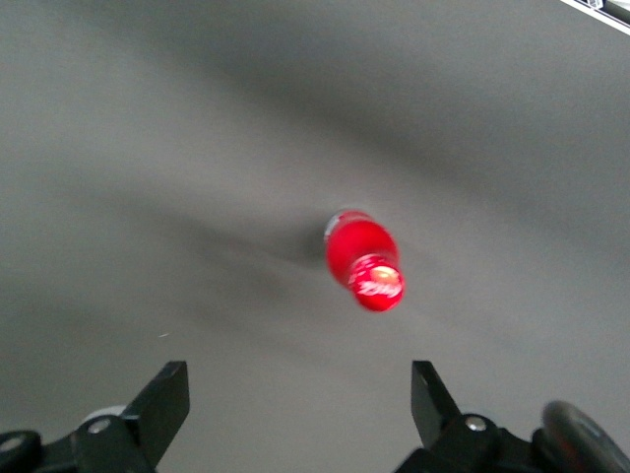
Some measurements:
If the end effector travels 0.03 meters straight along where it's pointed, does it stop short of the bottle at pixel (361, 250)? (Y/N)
Y
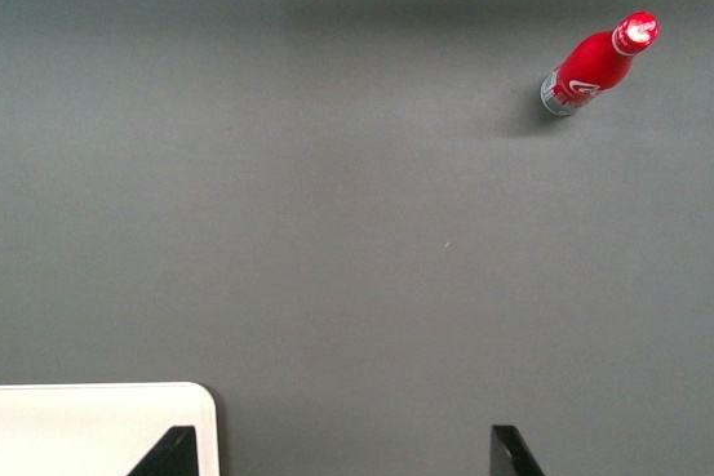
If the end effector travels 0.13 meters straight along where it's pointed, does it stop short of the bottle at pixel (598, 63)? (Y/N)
Y
